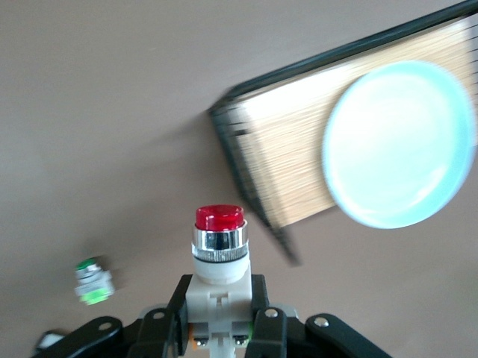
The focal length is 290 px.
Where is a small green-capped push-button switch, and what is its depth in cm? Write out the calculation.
Pixel: (92, 280)
Edge pixels: (87, 259), (97, 301)
Apparent size = √((97 − 87)² + (301 − 259)²) = 43 px
Real size ≈ 6.8 cm
Depth = focal length × real size ÷ apparent size = 290 × 6.8 ÷ 43 = 45.9 cm
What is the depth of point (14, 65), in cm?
39.3
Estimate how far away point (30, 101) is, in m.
0.405
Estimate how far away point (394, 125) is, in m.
0.331
